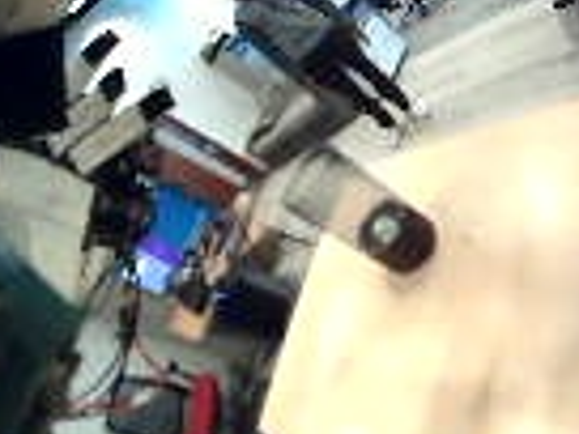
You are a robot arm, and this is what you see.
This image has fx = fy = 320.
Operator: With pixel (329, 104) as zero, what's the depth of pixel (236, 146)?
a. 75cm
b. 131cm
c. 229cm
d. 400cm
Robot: b.
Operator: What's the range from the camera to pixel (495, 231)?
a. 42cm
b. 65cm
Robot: a.
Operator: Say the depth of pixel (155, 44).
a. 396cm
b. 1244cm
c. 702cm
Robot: a.
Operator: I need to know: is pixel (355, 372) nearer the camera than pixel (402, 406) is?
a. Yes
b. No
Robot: b.
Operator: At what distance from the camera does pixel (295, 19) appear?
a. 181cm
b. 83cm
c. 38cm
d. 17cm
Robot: a.
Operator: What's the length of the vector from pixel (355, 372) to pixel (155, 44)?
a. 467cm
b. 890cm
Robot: a.
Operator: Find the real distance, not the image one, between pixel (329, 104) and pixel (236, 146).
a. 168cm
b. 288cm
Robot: a.
